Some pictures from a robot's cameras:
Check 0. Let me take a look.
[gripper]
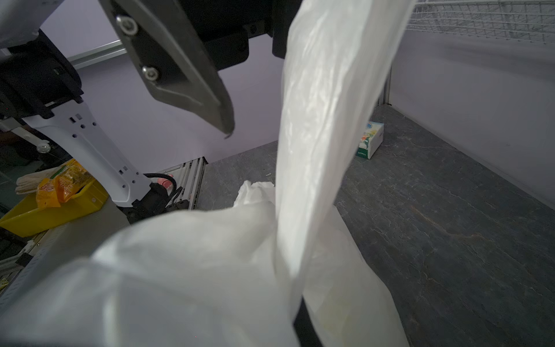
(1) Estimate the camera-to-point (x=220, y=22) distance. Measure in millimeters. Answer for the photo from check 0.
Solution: 123 mm
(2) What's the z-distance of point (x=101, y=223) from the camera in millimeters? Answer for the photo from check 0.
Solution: 620 mm
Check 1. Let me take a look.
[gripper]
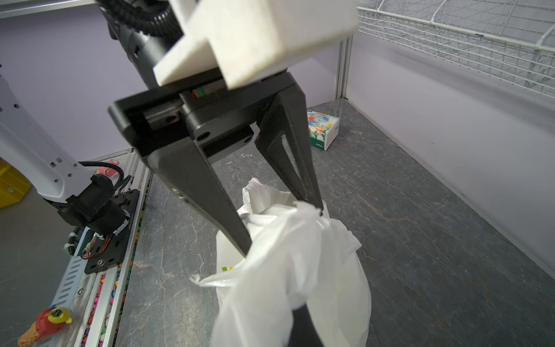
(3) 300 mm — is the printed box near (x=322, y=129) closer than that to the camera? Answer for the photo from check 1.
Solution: no
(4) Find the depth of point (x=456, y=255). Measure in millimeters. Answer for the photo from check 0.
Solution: 322 mm
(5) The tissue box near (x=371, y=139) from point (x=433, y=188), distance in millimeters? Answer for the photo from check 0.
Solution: 169 mm
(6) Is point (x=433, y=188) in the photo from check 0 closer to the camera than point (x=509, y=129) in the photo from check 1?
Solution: no
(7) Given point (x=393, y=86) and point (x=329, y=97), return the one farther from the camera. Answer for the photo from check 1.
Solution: point (x=329, y=97)
